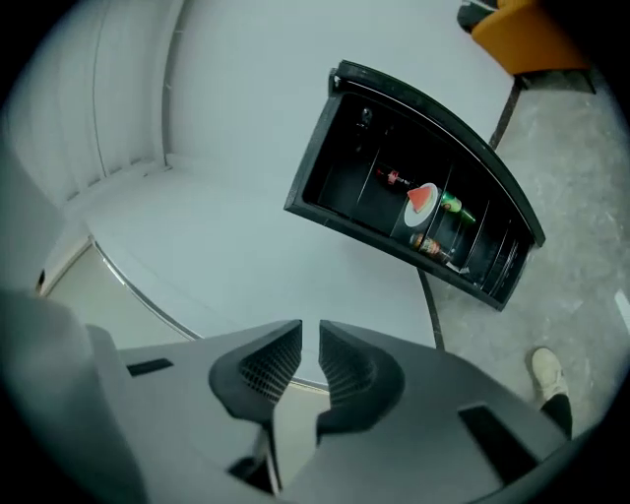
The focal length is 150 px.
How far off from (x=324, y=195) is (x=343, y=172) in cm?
11.9

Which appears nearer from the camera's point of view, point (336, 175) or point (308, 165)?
point (308, 165)

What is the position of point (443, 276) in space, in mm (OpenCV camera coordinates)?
(360, 74, 336)

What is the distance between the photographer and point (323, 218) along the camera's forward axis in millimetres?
344

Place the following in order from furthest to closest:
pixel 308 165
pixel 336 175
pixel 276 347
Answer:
1. pixel 336 175
2. pixel 308 165
3. pixel 276 347

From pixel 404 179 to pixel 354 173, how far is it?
0.639 feet

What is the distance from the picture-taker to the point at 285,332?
80 millimetres

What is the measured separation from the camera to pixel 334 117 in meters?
0.258

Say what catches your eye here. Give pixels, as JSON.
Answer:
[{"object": "wall", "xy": [227, 118]}]

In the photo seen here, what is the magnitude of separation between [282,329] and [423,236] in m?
0.562

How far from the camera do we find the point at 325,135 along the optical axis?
0.894ft

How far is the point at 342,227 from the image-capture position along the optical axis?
0.346 meters

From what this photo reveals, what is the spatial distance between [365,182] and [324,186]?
16.7 cm

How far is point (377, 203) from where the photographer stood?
566mm

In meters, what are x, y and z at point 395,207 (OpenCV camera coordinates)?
(0.332, -0.176, 0.557)

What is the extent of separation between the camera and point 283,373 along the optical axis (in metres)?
0.077

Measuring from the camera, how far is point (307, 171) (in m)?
0.307
